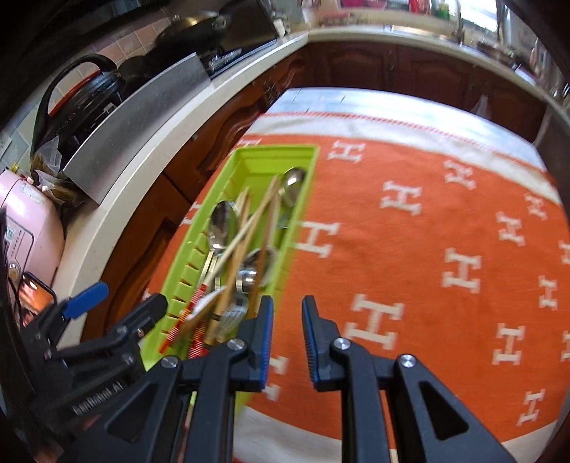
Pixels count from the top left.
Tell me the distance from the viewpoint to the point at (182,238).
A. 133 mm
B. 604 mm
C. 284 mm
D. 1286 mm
C
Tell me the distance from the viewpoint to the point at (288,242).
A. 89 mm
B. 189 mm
B
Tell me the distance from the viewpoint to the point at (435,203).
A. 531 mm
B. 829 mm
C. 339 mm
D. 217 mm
D
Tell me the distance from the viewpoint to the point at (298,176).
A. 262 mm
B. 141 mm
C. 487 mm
A
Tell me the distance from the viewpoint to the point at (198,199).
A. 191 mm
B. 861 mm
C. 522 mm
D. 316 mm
D
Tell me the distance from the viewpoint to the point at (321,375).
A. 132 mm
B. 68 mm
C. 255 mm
B
